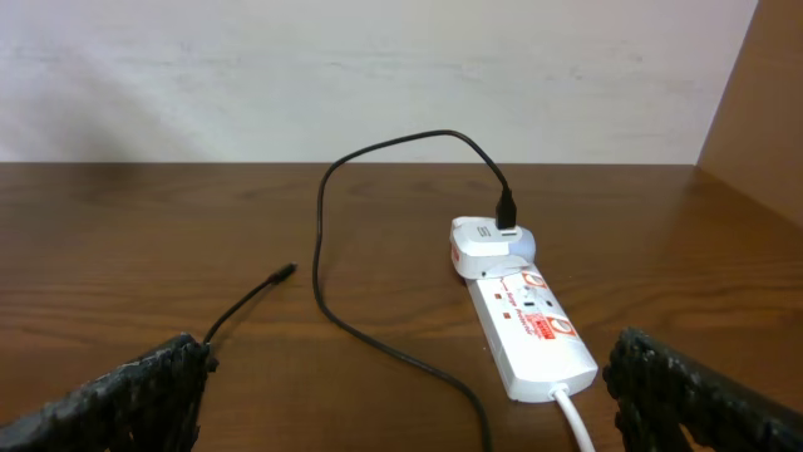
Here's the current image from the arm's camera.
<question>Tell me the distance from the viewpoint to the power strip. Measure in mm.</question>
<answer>274</answer>
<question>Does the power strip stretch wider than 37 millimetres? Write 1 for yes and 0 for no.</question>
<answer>1</answer>
